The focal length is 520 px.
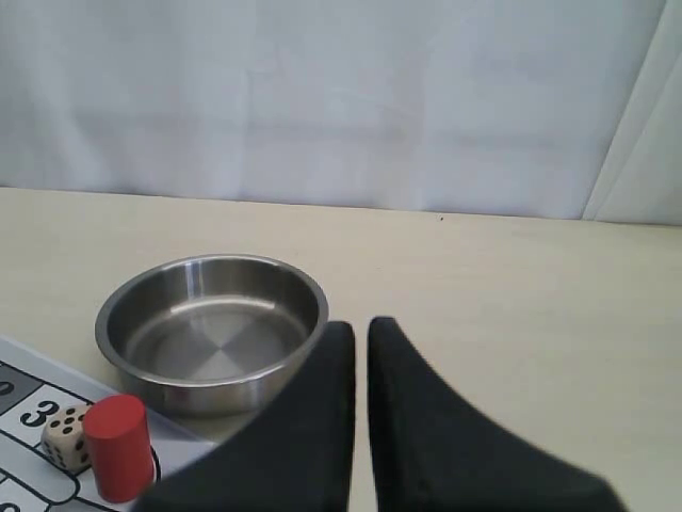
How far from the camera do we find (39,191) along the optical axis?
70.9 centimetres

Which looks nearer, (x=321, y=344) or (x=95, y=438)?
(x=321, y=344)

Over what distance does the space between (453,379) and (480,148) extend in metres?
0.341

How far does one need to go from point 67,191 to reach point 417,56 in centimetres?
49.1

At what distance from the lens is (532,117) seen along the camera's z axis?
64.7 cm

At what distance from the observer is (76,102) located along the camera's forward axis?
648mm

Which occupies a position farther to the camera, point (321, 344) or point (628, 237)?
point (628, 237)

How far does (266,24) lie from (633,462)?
0.538 metres

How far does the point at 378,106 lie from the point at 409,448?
609 mm

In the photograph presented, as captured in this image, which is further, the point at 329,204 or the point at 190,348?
the point at 329,204

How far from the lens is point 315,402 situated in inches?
3.15

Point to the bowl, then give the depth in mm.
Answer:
(214, 325), 473 mm

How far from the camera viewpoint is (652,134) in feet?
2.143

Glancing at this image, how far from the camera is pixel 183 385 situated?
1.148 ft

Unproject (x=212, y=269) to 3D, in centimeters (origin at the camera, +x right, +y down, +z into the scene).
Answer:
(-12.1, 3.1, 49.9)

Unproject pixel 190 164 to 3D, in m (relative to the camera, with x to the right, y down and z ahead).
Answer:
(-0.197, -0.095, 0.692)

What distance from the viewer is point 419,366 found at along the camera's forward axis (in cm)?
9.2

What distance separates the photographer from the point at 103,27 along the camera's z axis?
600 mm
